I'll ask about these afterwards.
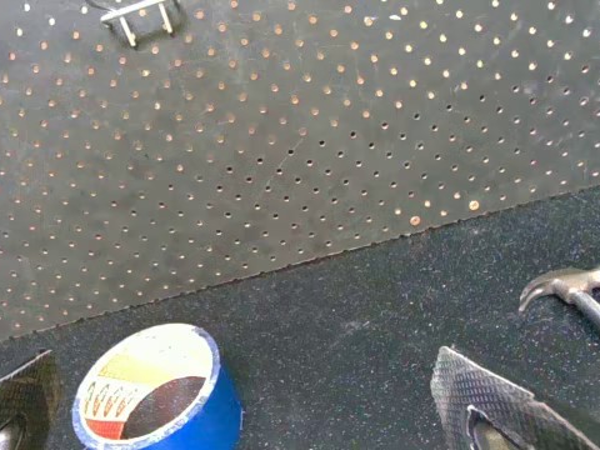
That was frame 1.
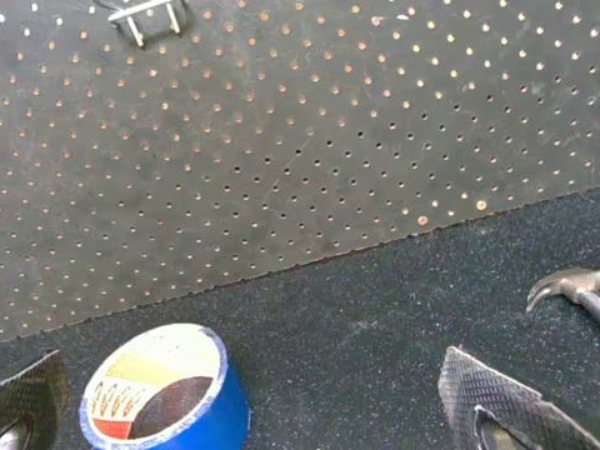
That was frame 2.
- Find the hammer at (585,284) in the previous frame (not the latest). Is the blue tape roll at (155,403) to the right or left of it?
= left
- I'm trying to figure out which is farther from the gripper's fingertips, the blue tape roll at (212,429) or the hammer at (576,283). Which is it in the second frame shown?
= hammer
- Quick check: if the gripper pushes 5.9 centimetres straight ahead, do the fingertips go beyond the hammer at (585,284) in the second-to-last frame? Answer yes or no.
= no
